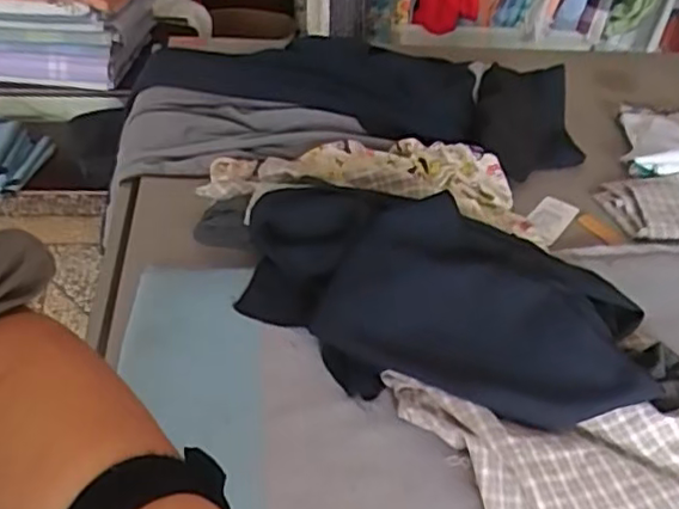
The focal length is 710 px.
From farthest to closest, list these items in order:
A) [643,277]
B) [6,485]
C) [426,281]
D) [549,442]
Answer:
[643,277] → [426,281] → [549,442] → [6,485]

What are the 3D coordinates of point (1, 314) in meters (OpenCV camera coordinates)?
(-0.145, 0.026, 0.306)

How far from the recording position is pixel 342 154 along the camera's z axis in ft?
3.15

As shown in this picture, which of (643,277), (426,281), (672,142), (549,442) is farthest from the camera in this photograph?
(672,142)

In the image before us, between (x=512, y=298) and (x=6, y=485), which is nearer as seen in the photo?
(x=6, y=485)

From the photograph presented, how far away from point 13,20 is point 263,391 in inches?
61.75

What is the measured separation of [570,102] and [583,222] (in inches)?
11.17

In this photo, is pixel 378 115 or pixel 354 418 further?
pixel 378 115

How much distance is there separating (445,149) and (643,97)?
65.8 cm

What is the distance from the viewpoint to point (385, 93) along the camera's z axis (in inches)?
43.12

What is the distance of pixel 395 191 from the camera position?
2.730 ft

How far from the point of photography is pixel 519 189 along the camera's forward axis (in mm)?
999

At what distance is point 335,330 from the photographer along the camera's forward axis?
702 mm

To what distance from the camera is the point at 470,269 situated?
676 millimetres

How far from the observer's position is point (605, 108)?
1227mm

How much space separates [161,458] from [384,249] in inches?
18.60

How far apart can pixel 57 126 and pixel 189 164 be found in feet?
5.58

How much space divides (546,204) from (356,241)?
384 mm

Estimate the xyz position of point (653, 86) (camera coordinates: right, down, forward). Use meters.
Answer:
(0.648, -0.347, 1.459)

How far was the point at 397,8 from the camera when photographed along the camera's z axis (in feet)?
8.84

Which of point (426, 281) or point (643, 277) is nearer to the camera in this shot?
point (426, 281)

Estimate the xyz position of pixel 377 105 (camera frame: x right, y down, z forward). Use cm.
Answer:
(5.7, -22.7, 108.0)

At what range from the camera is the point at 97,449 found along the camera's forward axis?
256 mm
